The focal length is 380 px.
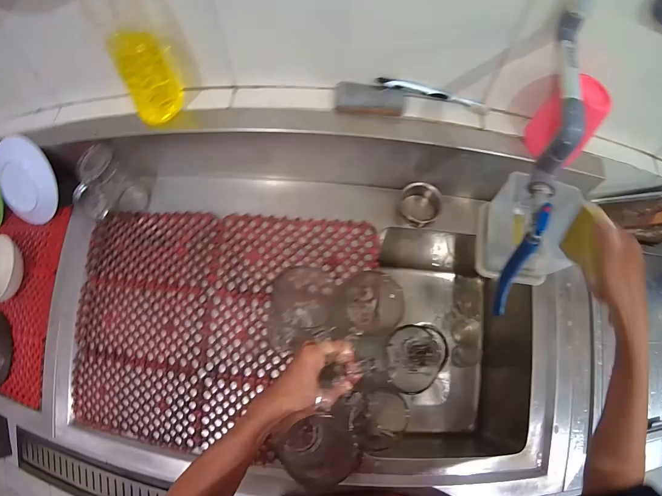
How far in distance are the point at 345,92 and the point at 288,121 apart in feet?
0.322

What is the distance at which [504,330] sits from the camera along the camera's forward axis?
0.759m

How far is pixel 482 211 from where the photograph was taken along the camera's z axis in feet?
2.090

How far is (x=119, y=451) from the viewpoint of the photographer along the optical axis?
53.9 cm

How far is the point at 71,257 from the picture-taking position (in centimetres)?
62.6

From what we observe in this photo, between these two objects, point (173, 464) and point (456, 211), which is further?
point (456, 211)

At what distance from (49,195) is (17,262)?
0.595ft

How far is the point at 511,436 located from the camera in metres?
0.645

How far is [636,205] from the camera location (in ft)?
1.918

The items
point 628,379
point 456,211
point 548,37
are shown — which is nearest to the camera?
point 628,379

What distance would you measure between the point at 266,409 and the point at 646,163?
2.524ft

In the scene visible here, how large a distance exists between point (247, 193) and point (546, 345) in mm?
602

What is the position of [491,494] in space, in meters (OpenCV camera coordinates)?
(0.268, 0.417, 0.494)

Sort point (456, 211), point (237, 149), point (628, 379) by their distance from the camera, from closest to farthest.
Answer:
point (628, 379), point (237, 149), point (456, 211)

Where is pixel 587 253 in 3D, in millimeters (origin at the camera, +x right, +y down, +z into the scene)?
(280, 1, 343)

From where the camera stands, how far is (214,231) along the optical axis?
658 mm

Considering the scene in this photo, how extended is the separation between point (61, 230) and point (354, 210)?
2.033ft

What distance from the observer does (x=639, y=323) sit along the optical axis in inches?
10.66

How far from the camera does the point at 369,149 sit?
57.3cm

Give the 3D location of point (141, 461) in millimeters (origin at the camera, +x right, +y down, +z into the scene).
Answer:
(-352, 374, 534)

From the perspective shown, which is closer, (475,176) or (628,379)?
(628,379)

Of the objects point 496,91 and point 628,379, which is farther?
point 496,91

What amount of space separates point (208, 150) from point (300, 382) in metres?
0.419
